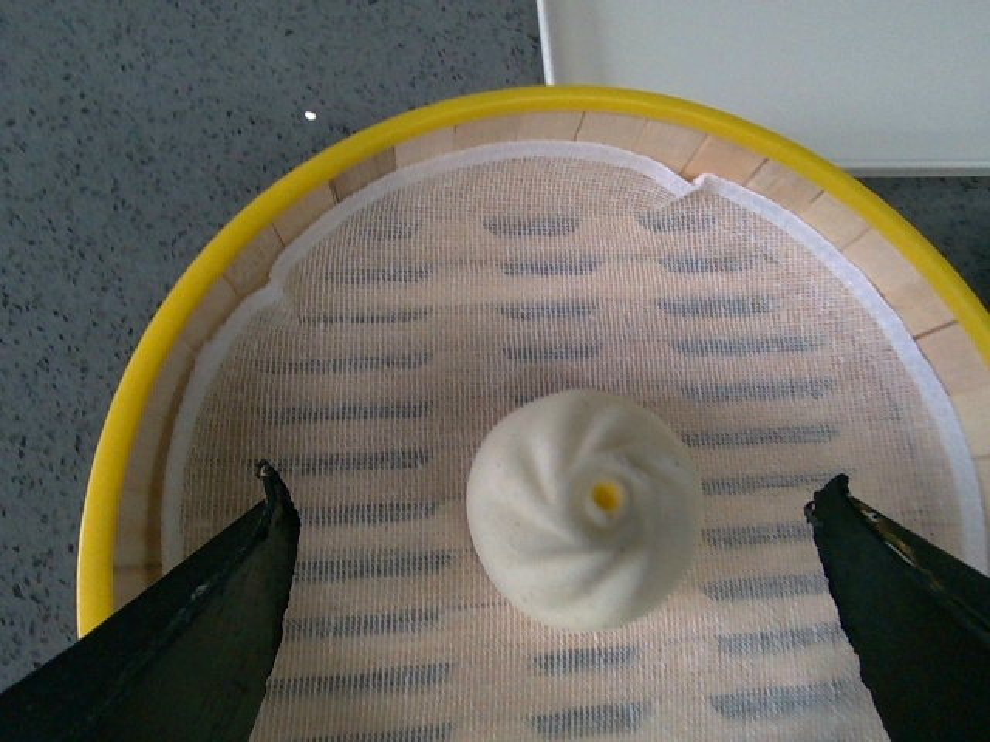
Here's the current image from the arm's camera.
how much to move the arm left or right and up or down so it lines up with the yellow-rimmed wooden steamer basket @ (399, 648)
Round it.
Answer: Left by 3 centimeters and down by 6 centimeters
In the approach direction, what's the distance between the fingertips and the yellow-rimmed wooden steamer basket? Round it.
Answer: 2 centimeters
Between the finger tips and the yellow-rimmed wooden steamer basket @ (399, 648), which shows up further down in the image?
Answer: The yellow-rimmed wooden steamer basket @ (399, 648)
